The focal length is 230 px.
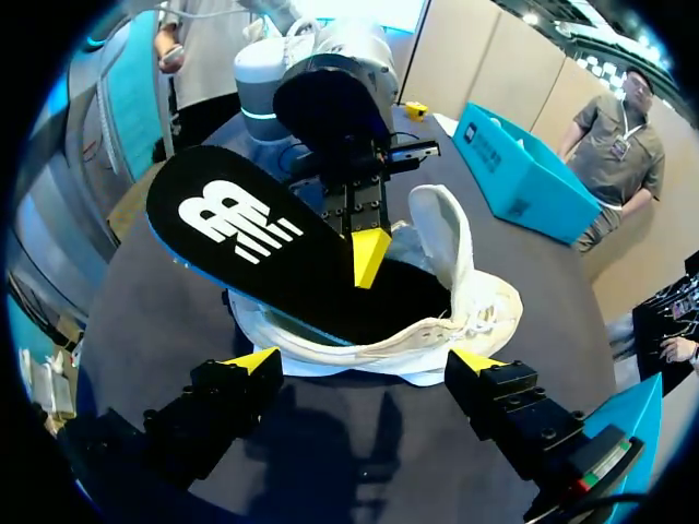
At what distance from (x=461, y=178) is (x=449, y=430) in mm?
465

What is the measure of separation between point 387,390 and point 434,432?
6.7cm

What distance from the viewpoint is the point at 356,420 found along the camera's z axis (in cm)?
17.3

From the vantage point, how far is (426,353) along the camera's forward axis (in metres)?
0.156

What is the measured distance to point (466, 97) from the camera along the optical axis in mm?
1461

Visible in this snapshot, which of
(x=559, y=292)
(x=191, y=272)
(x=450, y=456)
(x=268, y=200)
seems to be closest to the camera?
(x=268, y=200)

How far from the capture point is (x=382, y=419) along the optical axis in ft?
0.579

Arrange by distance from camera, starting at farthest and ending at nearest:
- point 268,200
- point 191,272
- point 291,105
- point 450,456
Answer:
point 191,272, point 450,456, point 291,105, point 268,200

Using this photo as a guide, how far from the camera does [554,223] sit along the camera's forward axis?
1.229ft

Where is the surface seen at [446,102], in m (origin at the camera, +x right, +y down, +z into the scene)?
(0.702, -1.440, 1.516)

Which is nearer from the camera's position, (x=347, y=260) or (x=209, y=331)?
(x=347, y=260)

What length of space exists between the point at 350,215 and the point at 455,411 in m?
0.212

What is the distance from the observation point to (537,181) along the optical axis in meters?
0.302

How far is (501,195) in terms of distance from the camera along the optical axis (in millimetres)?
368

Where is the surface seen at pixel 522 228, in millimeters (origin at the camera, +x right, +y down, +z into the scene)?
(329, -83, 394)

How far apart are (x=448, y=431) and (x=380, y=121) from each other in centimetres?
27.9

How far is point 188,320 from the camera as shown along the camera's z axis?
0.186 m

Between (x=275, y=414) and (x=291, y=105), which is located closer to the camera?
(x=291, y=105)

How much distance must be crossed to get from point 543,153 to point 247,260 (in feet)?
2.698

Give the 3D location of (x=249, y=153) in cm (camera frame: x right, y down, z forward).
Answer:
(-22.2, -22.2, 36.3)

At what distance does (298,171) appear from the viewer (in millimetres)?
183

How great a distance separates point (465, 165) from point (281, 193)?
53.8cm

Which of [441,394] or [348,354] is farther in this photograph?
[441,394]
